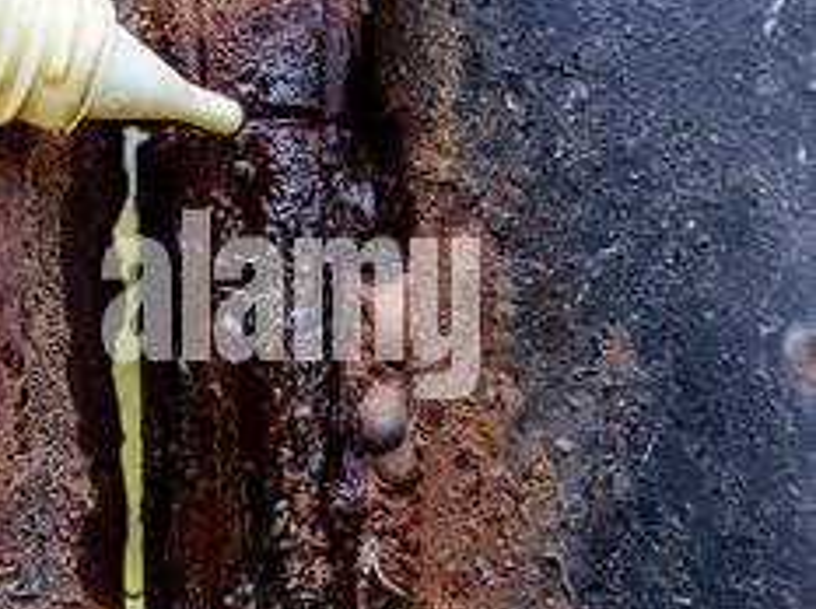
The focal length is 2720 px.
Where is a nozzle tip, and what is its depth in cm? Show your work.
Pixel: (159, 92)
Edges: (103, 71), (239, 124)
Span in pixels = √((239 - 103)² + (124 - 71)²) = 146 px
True span ≈ 1.7 cm
Distance = focal length × true span / span in pixels = 2720 × 1.7 / 146 = 31.7 cm
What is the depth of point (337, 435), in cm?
34.3
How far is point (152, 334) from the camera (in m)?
0.345
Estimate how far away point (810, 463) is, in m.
0.313
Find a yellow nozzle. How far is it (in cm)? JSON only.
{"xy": [68, 57], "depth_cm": 31.4}
